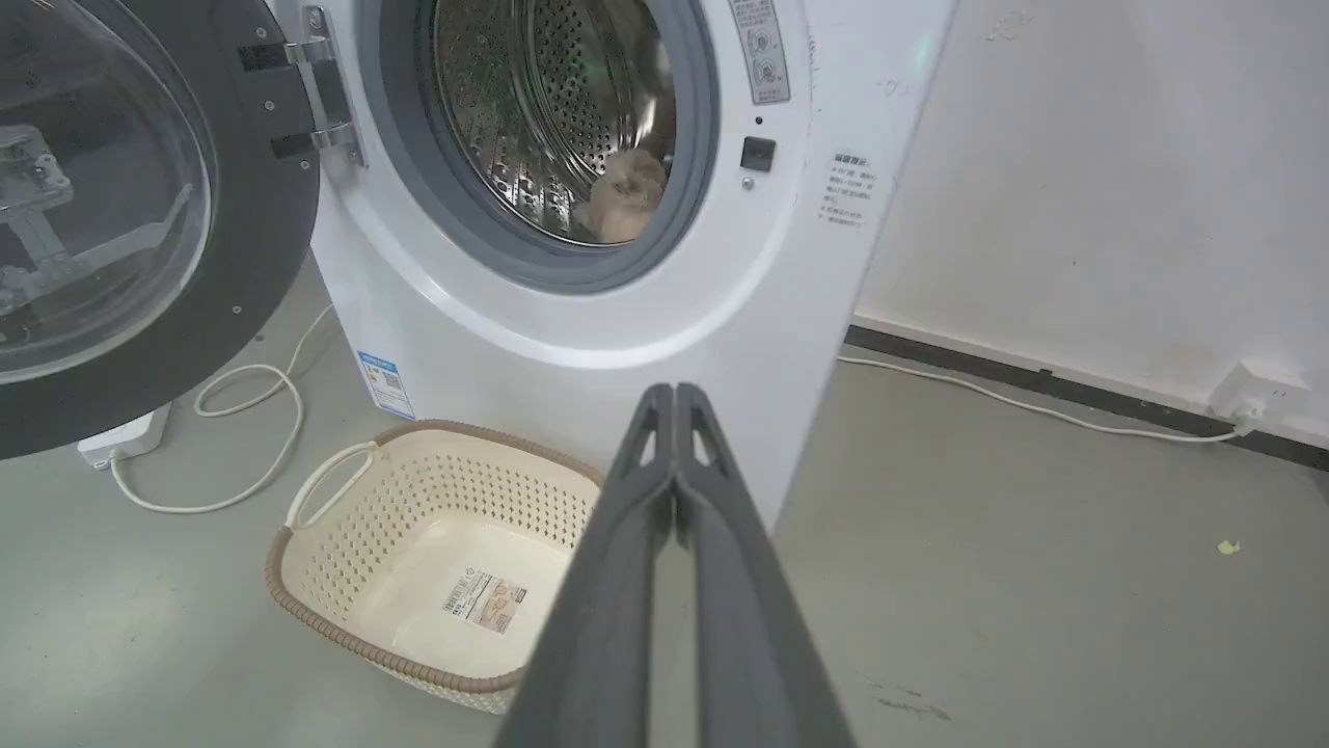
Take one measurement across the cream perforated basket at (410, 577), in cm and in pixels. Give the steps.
Real size ≈ 25.5 cm
Edges: (374, 664), (474, 427)
Size in pixels = sqrt((474 - 374)^2 + (664 - 427)^2) = 257 px
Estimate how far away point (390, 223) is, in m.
0.553
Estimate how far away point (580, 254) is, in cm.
54.9
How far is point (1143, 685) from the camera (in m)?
0.540
